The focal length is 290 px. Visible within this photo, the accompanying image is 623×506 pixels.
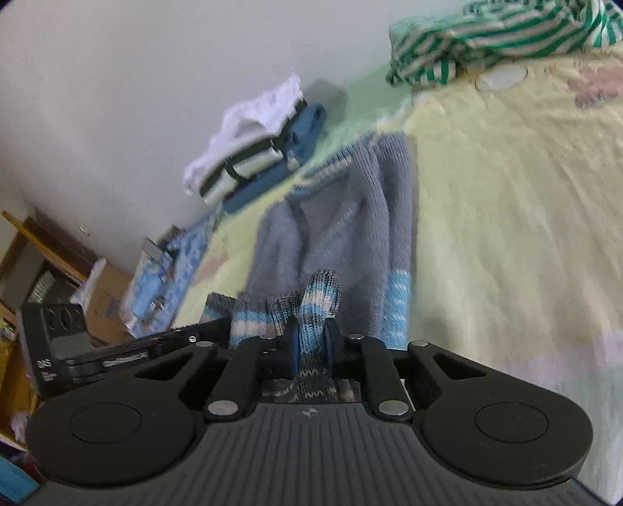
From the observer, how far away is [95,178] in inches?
37.25

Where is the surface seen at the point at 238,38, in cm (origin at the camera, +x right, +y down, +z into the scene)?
(-15.0, -44.3, 45.6)

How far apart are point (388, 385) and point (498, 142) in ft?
0.71

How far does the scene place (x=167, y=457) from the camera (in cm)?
3.9

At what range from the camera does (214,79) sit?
0.55 metres

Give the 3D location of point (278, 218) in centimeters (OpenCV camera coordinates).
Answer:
(-3.7, -4.1, 32.9)

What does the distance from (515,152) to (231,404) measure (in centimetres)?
23.1

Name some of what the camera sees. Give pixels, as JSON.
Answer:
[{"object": "wooden shelf", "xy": [43, 249]}]

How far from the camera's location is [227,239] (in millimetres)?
521

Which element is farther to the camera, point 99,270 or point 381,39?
point 99,270

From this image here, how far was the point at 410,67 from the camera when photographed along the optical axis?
0.981ft

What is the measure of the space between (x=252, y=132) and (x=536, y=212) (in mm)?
389

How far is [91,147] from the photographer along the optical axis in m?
0.79

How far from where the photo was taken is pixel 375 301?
17.1 cm

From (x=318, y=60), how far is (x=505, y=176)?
0.47 metres

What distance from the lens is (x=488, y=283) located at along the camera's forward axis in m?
0.14

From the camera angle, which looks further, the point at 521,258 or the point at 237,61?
the point at 237,61

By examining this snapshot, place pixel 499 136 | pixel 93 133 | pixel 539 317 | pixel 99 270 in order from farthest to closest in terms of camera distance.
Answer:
pixel 99 270
pixel 93 133
pixel 499 136
pixel 539 317
